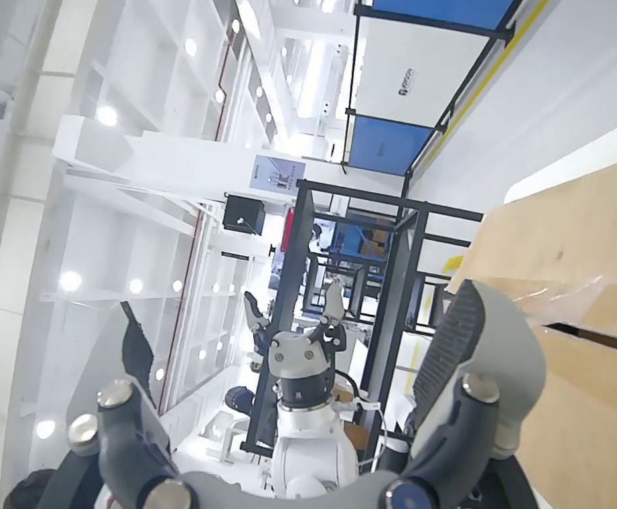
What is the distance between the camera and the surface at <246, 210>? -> From the viewpoint of this photo, the surface at <246, 210> is 3.55 m away.
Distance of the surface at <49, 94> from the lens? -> In camera coordinates, the surface at <49, 94> has a depth of 3.10 m.
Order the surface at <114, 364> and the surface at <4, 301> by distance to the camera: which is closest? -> Of the surface at <114, 364> and the surface at <4, 301>, nearest the camera position is the surface at <114, 364>.
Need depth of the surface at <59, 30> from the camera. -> From where the picture was taken, the surface at <59, 30> is about 3.08 m away.
